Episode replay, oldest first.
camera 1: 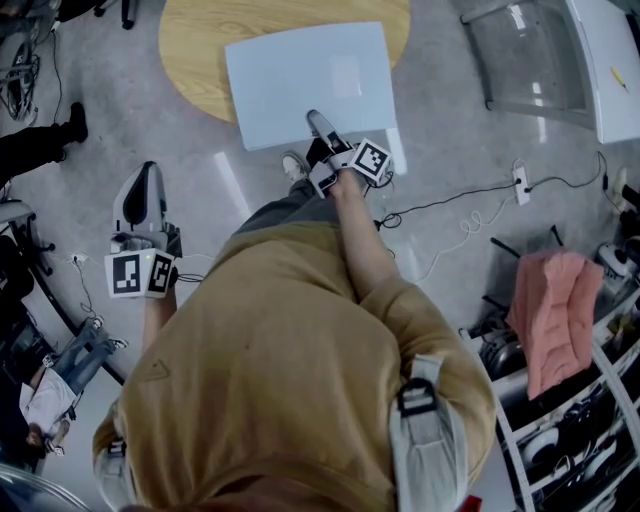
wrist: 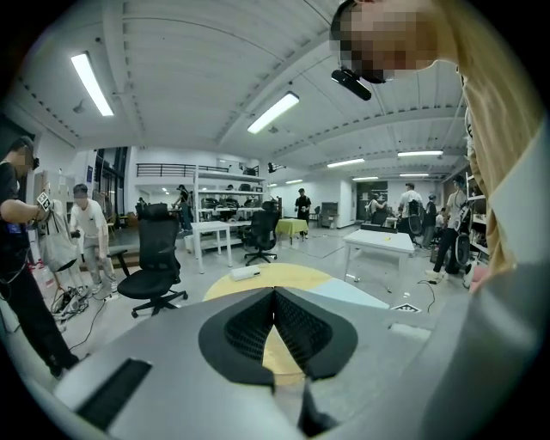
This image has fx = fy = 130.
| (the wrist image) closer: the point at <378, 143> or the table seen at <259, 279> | The table seen at <259, 279>. |
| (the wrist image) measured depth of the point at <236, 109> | 1.8 m. |
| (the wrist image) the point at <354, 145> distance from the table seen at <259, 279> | 4.1 m. |
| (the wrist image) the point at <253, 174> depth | 3.3 m. |
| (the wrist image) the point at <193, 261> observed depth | 2.2 m. |
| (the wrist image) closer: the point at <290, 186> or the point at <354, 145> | The point at <354, 145>. |
